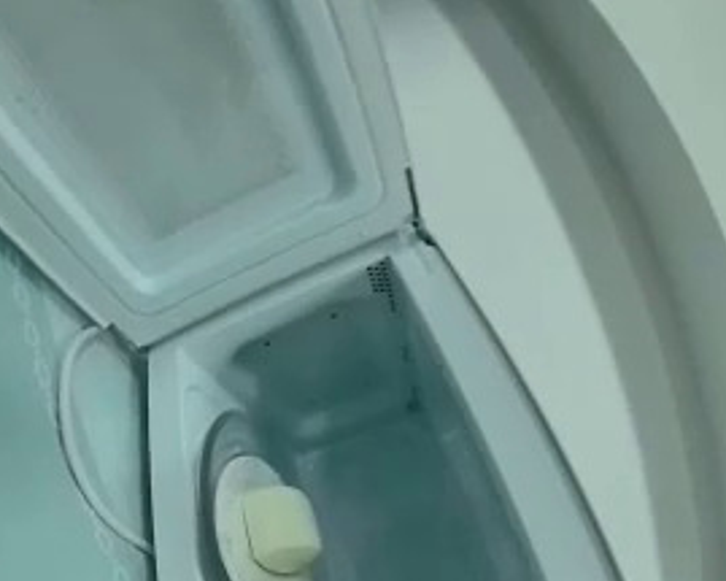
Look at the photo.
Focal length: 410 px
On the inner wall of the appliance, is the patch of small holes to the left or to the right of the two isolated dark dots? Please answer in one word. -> Right
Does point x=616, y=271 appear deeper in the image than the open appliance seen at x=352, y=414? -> yes
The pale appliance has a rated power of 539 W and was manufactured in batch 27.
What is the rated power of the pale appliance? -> The rated power of the pale appliance is 539 W.
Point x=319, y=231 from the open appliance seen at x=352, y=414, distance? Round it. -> approximately 26 cm
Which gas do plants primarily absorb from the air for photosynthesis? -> Carbon dioxide
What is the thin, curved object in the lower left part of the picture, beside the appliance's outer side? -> It is a pale hose or cable bent into a loop.
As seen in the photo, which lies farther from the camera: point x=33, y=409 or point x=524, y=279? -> point x=524, y=279
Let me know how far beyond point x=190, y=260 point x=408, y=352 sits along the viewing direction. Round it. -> approximately 13 cm
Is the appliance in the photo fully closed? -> No, it is not.
